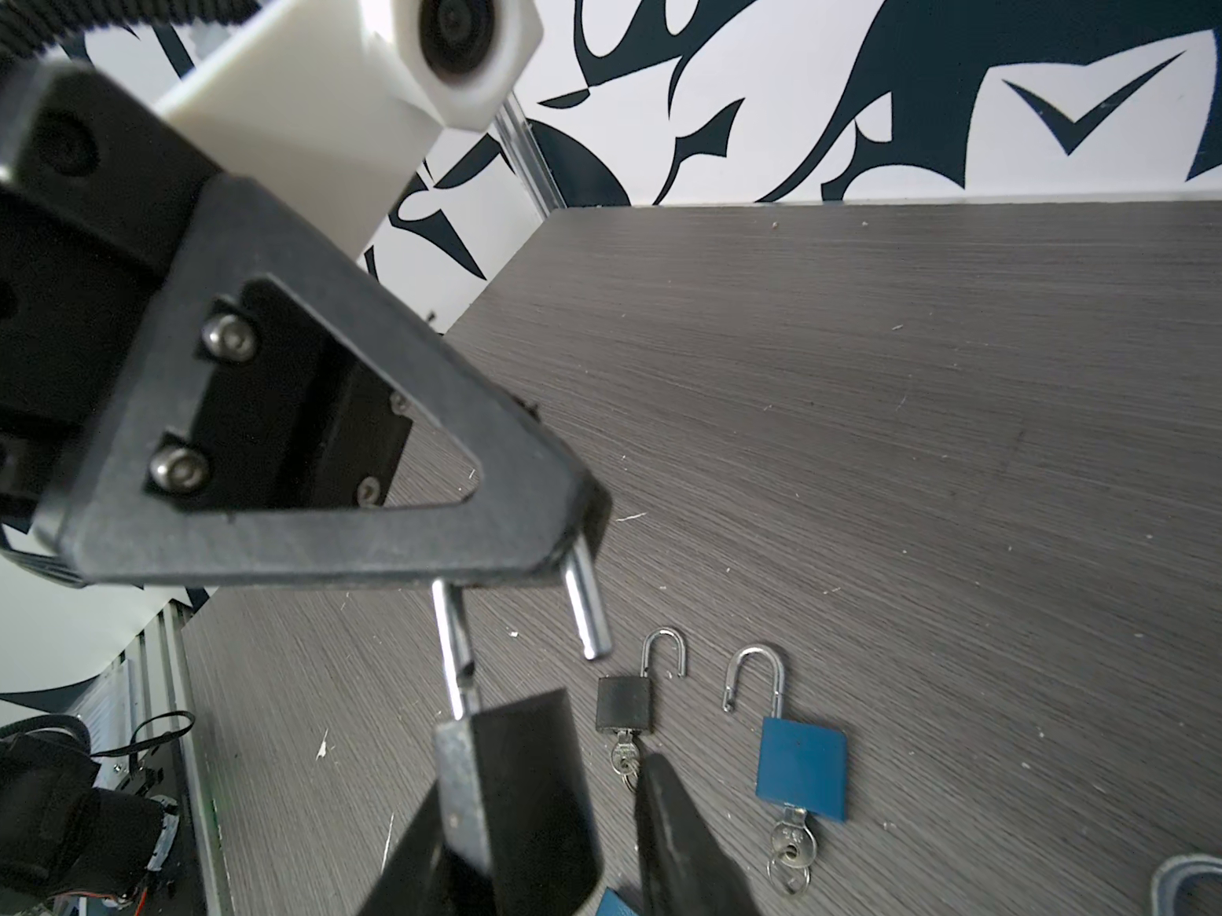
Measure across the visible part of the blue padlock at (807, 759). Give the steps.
Actual size ≈ 4.1 cm
Opposite edges: (757, 773), (846, 749)
Size in the image = √((846 − 757)² + (773 − 749)²) = 92 px
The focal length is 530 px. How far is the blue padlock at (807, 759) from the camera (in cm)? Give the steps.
Depth = focal length × actual size / size in the image = 530 × 4.1 / 92 = 23.6 cm
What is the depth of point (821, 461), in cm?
34.1
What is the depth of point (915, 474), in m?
0.307
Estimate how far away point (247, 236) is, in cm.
8.4
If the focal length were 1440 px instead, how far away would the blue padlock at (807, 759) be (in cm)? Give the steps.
Depth = focal length × actual size / size in the image = 1440 × 4.1 / 92 = 64.2 cm
